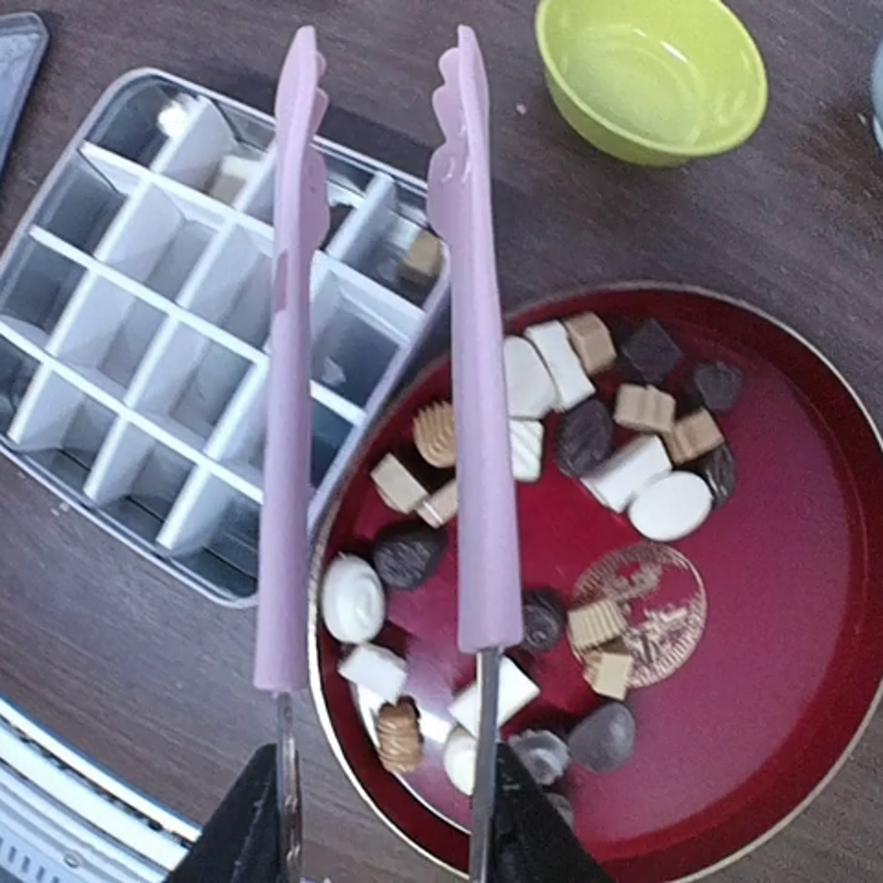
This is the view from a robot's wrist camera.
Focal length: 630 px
<question>how far sideways is the white divided box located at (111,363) from the tool tip
No need to be exact.</question>
<answer>left: 0.13 metres</answer>
<question>Which is more near to the fingers, the green bowl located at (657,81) or the red plate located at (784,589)?</question>
<answer>the red plate</answer>
<question>How far apart sideways are the gripper tips and the chocolate located at (584,431), and in what direction? No need to be exact.</question>
<answer>right: 0.09 metres</answer>
<question>Moving forward 0.3 metres along where it's aimed, does the hand stay short of the chocolate located at (584,431)?</question>
<answer>no</answer>
